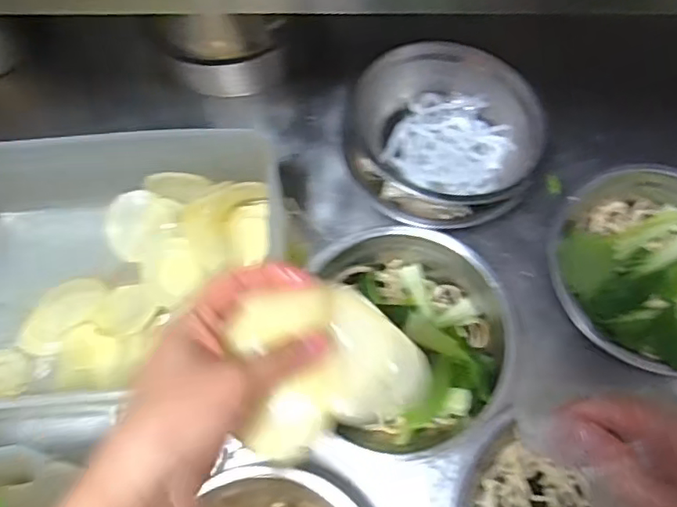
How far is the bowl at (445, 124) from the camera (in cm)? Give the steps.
Edge pixels: (343, 135), (547, 135)
Physical size: about 20.4 cm
Size in pixels = 547 - 343 = 204 px
Focal length: about 600 px
Depth = focal length * physical size / size in pixels = 600 * 20.4 / 204 = 60.0 cm
